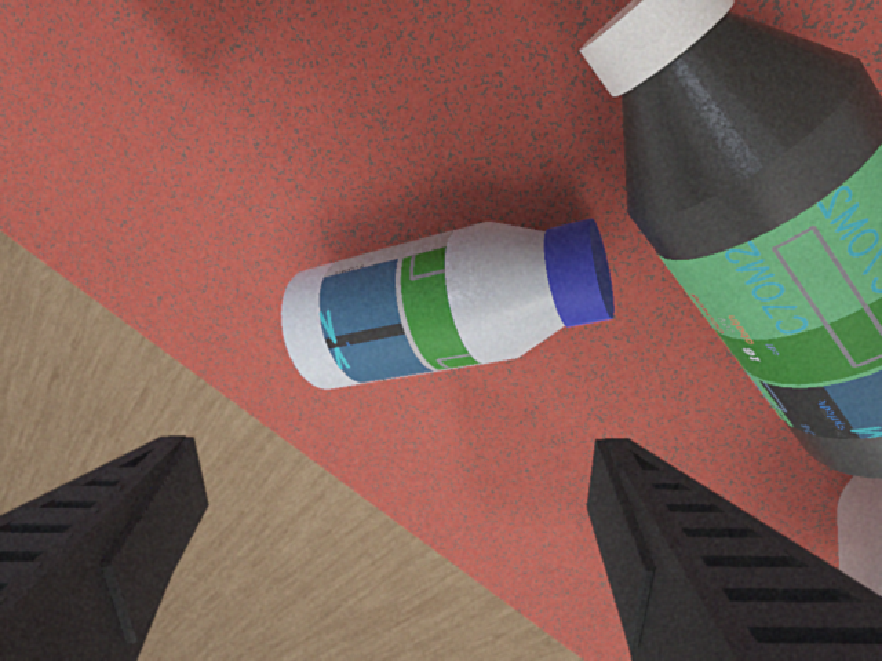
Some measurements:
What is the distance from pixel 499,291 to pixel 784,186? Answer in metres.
0.073
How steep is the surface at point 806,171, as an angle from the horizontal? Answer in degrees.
20
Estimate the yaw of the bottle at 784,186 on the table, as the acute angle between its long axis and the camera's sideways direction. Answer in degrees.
47
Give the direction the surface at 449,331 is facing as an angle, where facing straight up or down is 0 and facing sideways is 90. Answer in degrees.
1
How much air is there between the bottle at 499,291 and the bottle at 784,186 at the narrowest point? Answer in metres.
0.011
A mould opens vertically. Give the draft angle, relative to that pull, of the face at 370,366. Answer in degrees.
69
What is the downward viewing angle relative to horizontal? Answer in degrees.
55
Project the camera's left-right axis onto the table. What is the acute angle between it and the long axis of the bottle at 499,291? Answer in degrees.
21
